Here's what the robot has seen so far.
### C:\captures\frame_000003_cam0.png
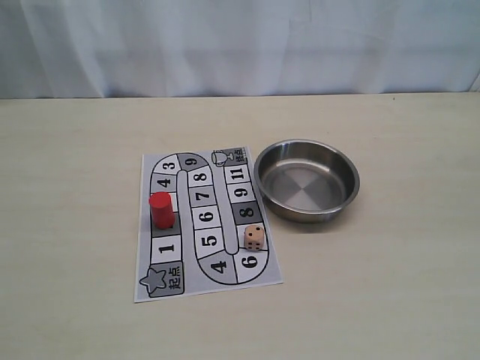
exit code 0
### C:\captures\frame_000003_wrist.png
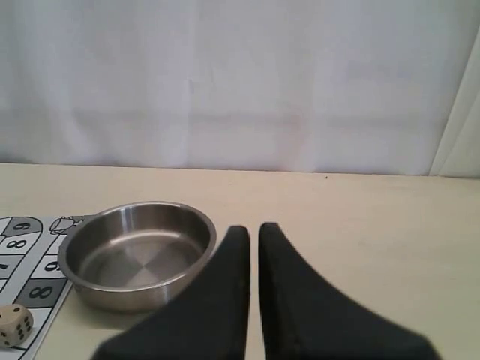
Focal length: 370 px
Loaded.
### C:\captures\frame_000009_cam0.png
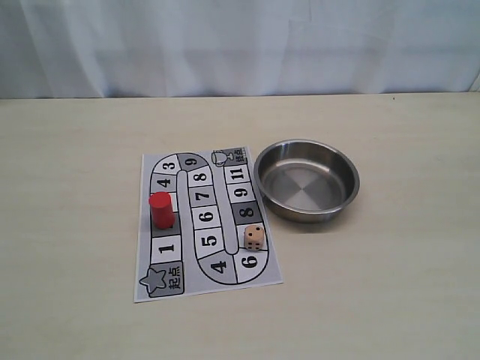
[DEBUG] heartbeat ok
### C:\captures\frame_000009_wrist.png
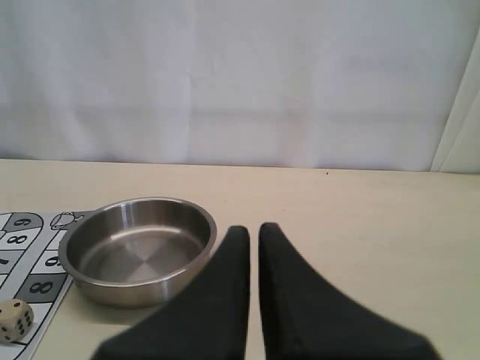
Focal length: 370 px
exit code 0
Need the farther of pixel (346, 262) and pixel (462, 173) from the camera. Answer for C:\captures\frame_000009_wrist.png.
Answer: Pixel (462, 173).
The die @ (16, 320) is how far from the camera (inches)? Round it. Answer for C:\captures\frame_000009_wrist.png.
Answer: 14 inches.
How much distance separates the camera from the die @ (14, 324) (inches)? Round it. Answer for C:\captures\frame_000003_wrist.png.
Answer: 14 inches.
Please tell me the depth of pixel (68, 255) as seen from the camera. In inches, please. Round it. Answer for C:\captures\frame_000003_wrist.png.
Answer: 17 inches.
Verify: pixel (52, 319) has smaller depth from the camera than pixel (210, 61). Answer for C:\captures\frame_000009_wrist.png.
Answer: Yep.
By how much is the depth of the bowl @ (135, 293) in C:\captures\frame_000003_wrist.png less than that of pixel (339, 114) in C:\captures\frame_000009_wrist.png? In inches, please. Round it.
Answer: 12 inches.
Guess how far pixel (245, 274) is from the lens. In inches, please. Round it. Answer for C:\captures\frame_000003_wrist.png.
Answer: 4 inches.
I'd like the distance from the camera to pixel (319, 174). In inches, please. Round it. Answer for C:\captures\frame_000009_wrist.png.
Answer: 28 inches.
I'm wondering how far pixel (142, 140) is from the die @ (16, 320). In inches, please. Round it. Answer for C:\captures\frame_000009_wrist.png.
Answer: 16 inches.
